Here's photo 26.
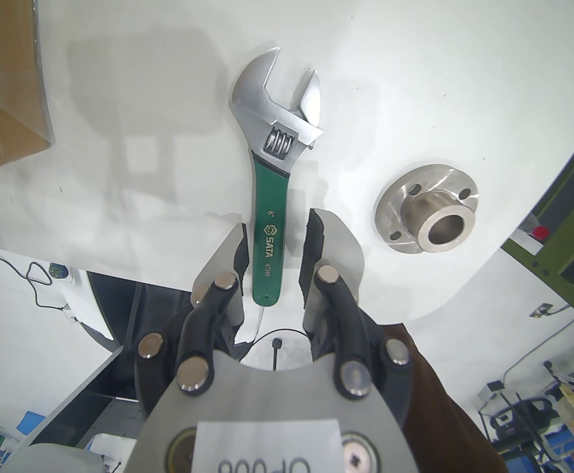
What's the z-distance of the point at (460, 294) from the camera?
Approximately 105.3 cm
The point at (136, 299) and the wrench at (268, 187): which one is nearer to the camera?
The wrench at (268, 187)
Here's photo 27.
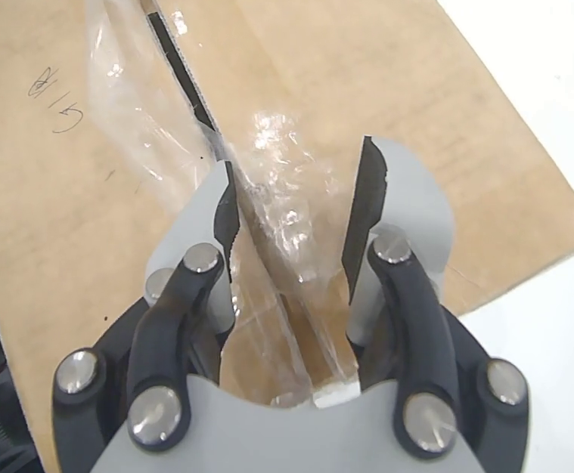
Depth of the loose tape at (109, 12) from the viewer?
Approximately 15.9 cm
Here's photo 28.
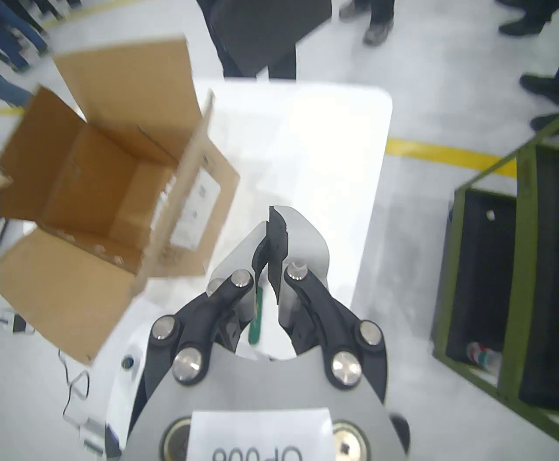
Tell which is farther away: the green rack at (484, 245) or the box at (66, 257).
The green rack
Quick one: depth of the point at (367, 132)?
Approximately 43.3 cm
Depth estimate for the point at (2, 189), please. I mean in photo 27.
Approximately 16.6 cm
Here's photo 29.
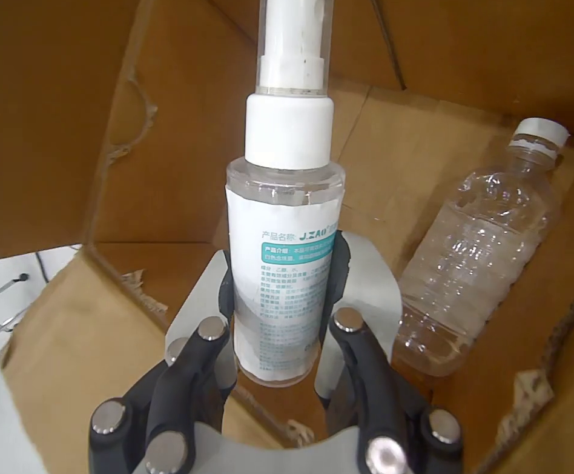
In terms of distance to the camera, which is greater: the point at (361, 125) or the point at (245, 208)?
The point at (361, 125)
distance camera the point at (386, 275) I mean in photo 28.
Approximately 91.1 cm
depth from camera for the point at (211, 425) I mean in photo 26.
Approximately 4.7 cm
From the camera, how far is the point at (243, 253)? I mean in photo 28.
Approximately 10.4 cm
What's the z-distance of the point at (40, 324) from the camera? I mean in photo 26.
Approximately 116.6 cm
